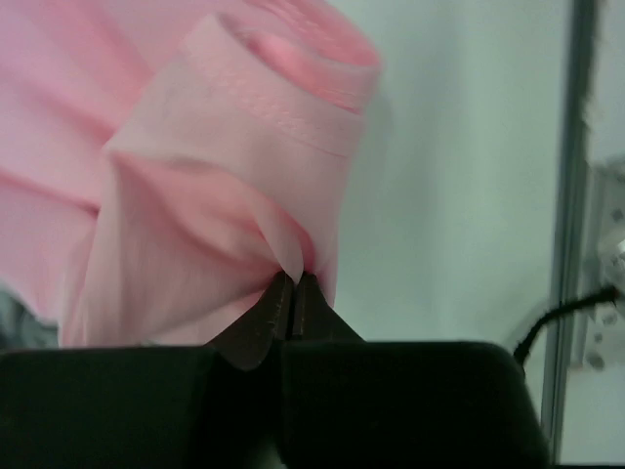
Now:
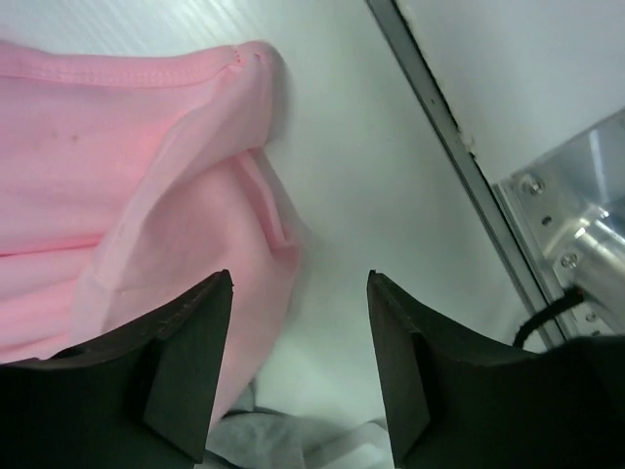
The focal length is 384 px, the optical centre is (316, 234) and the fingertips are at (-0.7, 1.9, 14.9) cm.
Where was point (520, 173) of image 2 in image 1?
[619, 164]
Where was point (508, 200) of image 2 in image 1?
[592, 186]
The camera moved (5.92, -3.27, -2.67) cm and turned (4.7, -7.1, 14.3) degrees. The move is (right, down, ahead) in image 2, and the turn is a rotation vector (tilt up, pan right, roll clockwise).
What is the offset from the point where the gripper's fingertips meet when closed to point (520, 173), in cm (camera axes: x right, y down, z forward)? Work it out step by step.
In image 1: (619, 164)
Lens distortion: small
With the camera's turn undone = (619, 164) rotated by (-4.7, 7.1, -14.3) degrees = (670, 105)
Shift in x = 670 - 520 = 150 px
Pixels from centre = 670 - 316 = 354 px
Depth = (focal length * move right - pixels from centre * move ahead) / shift = (384 * 5.92 - 354 * (-2.67)) / 150 = (2273.28 - (-945.18)) / 150 = 3218.46 / 150 = 21.5 cm
Right of the camera: about 11.6 cm
Down from the camera: about -3.5 cm
Offset = (right, down, depth) - fingertips = (11.6, -3.5, 21.5) - (-0.7, 1.9, 14.9) = (12.3, -5.4, 6.6) cm
Between the fingers? no
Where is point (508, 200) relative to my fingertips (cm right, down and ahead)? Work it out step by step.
In image 1: (592, 186)
Lens distortion: small
With the camera's turn undone = (592, 186) rotated by (-4.7, 7.1, -14.3) degrees = (647, 136)
Shift in x = 647 - 508 = 139 px
Pixels from centre = 647 - 316 = 331 px
Depth = (focal length * move right - pixels from centre * move ahead) / shift = (384 * 5.92 - 331 * (-2.67)) / 139 = (2273.28 - (-883.77)) / 139 = 3157.05 / 139 = 22.7 cm
Right of the camera: about 11.5 cm
Down from the camera: about -2.0 cm
Offset = (right, down, depth) - fingertips = (11.5, -2.0, 22.7) - (-0.7, 1.9, 14.9) = (12.2, -3.9, 7.8) cm
Between the fingers? no
